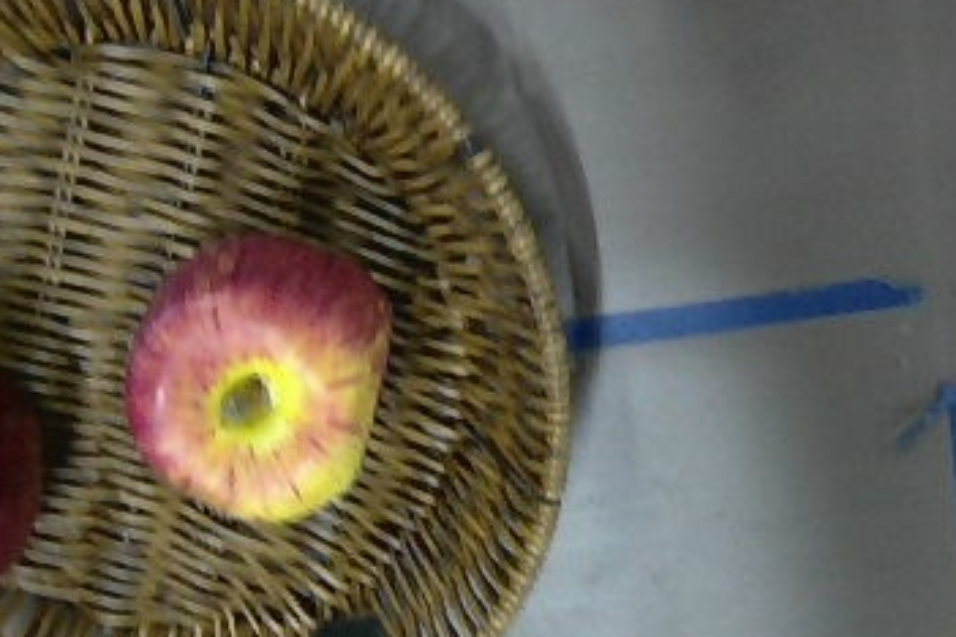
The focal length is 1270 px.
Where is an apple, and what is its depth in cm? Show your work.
Location: (257, 366)
Opposite edges: (222, 511), (287, 238)
Apparent span = sqrt((287 - 222)^2 + (511 - 238)^2) = 281 px
Physical span ≈ 6.8 cm
Depth = focal length * physical span / apparent span = 1270 * 6.8 / 281 = 30.7 cm
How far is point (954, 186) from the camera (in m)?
0.362
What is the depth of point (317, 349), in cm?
30.5
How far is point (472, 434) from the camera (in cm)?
37.1
